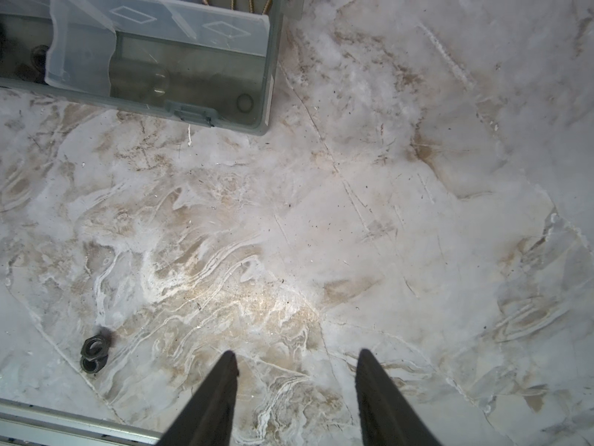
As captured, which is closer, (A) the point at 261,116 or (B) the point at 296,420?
(A) the point at 261,116

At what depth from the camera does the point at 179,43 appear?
221 mm

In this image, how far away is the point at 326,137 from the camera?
0.744 ft

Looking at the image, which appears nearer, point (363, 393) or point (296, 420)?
point (363, 393)

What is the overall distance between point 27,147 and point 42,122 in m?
0.029

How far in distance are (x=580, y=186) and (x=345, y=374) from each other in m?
0.270

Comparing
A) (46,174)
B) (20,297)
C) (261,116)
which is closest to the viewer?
(261,116)

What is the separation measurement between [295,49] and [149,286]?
25.5 cm

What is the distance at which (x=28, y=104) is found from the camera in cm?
23.7

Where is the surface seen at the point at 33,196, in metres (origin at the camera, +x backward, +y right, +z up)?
(-0.250, -0.264, 0.025)

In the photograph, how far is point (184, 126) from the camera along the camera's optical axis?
0.232 m

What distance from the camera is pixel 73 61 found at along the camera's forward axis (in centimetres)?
18.9

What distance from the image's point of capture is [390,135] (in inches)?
8.80

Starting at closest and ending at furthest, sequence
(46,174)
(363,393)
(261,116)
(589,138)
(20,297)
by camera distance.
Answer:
(363,393) < (261,116) < (589,138) < (46,174) < (20,297)

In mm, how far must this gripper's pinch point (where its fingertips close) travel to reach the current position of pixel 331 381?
200

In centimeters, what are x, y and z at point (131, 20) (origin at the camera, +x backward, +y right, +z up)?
(-19.5, -13.0, 14.9)

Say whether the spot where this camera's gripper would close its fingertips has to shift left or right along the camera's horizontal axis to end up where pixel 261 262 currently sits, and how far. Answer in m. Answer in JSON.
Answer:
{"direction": "left", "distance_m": 0.034}

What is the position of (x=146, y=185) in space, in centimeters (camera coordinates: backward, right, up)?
(-24.2, -14.6, 3.4)

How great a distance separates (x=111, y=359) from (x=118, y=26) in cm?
30.5

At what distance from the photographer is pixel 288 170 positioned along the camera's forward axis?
0.233 m

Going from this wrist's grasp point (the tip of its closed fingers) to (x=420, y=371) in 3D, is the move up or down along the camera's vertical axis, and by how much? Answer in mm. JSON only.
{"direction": "down", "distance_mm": 90}

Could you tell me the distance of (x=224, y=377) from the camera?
7.9 centimetres

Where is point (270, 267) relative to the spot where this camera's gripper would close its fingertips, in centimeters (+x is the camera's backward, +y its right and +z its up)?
(-15.2, -2.5, 0.9)

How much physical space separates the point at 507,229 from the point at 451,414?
184mm

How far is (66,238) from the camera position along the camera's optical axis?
25.5cm

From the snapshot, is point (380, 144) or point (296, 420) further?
point (296, 420)

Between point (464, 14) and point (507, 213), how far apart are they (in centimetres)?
16.4
